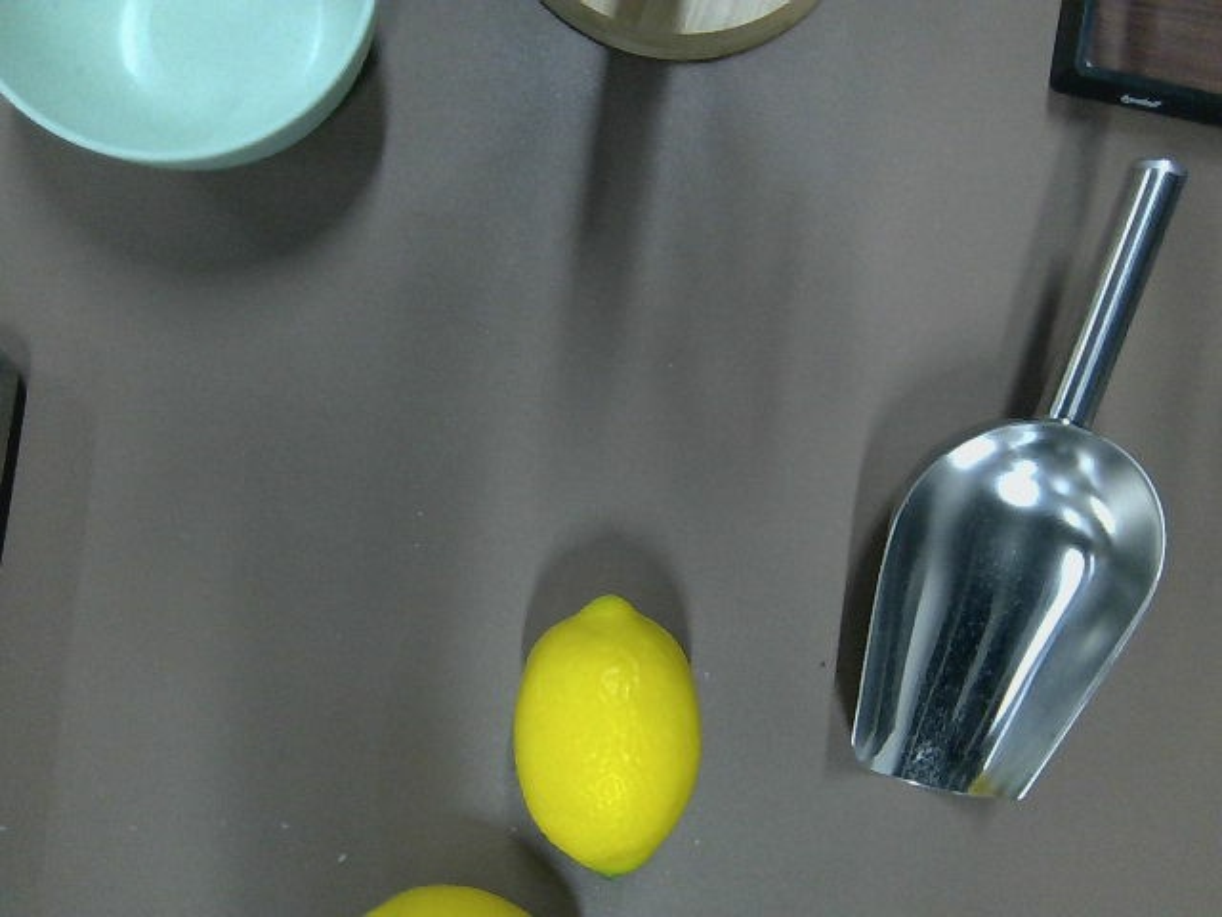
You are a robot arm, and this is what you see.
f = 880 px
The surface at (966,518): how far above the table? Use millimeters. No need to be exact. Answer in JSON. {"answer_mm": 31}
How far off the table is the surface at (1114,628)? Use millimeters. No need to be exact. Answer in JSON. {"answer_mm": 36}
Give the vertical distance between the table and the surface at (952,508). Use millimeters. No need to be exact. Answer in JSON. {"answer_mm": 33}
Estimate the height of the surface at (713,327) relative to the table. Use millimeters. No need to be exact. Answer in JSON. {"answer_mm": 0}
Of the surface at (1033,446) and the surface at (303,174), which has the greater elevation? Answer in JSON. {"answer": "surface at (1033,446)"}
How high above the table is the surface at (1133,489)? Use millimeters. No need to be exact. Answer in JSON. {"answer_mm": 46}
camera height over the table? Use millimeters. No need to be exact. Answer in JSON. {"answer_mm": 341}
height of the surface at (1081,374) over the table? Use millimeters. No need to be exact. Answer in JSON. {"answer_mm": 48}
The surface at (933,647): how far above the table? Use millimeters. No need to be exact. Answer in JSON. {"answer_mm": 19}
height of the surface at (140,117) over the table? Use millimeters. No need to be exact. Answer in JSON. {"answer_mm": 17}
